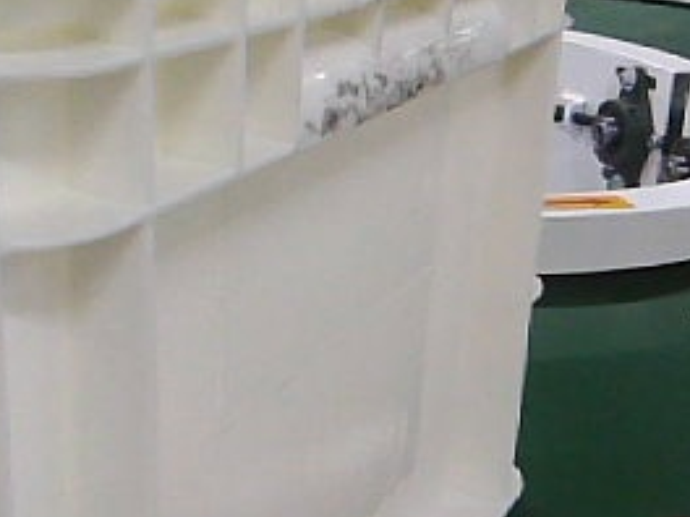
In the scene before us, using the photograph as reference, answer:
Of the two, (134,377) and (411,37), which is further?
(411,37)

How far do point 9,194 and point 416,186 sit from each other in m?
0.179

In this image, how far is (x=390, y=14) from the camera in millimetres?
286

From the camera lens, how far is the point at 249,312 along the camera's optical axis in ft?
0.896

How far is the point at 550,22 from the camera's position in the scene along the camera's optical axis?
0.392 m

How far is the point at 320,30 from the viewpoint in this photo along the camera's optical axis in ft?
0.846

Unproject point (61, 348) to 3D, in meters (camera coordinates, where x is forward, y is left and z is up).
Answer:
(0.210, 0.046, -0.015)

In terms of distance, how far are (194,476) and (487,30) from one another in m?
0.148

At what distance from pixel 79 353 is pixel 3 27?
5.7 centimetres

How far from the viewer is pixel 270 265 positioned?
0.277 meters

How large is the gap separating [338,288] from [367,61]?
6.4 centimetres

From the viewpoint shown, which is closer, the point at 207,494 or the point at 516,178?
the point at 207,494

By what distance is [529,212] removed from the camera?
1.374 ft

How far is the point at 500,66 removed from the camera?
0.384 metres

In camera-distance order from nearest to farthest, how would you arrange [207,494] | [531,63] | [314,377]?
1. [207,494]
2. [314,377]
3. [531,63]

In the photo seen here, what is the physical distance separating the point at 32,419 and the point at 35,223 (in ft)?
0.110

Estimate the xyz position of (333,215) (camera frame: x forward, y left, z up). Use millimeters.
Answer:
(302, 3, 10)

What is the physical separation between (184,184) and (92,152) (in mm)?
23

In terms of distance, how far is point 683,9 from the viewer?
5.552 ft

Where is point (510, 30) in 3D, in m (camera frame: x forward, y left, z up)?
(0.364, -0.046, 0.063)

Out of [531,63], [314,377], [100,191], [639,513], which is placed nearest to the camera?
[100,191]

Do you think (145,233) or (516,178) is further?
(516,178)

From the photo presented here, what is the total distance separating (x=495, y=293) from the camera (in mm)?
423
